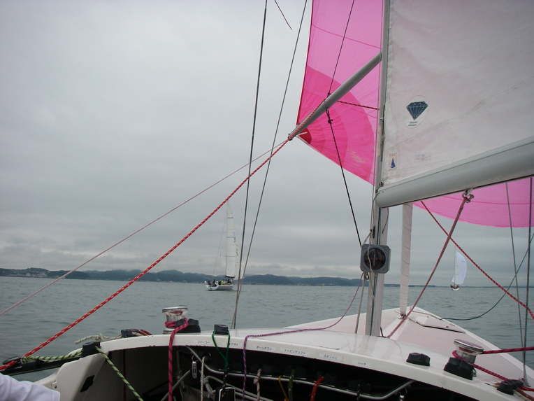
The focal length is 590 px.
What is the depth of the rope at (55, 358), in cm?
208.0
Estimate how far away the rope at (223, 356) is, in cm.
211.0
